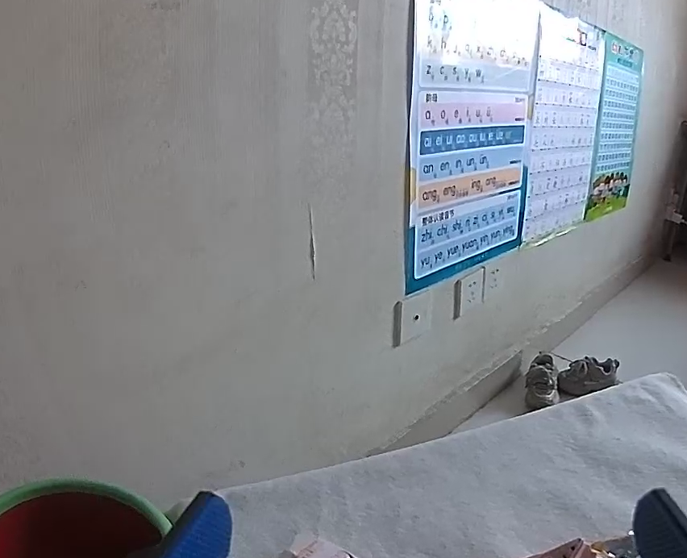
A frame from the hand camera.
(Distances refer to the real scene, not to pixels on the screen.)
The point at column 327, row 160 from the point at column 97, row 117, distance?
Close to 32.7cm.

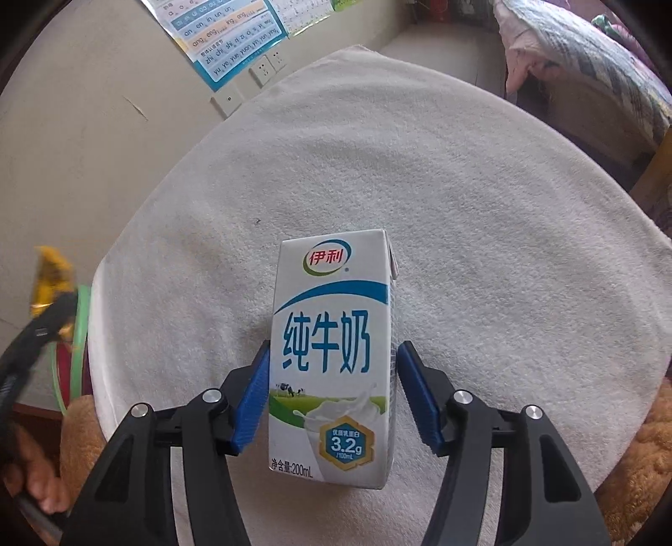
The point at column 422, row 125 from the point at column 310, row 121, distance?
Close to 11.2cm.

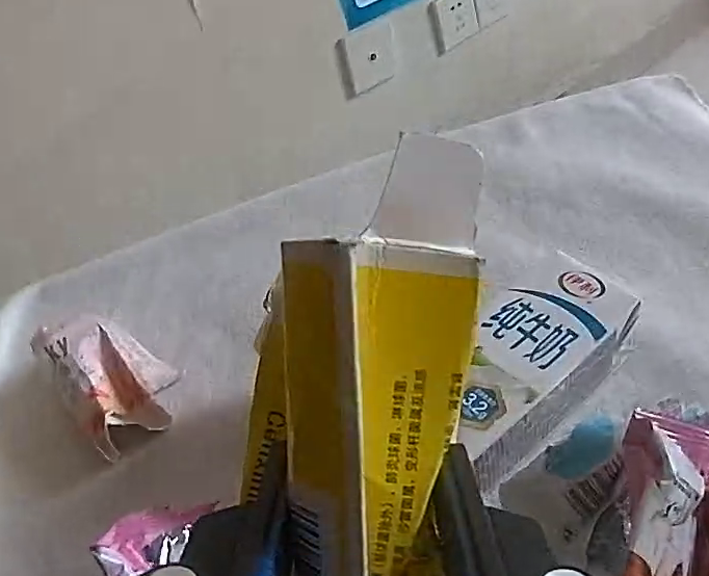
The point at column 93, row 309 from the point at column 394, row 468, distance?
Close to 36.4cm.

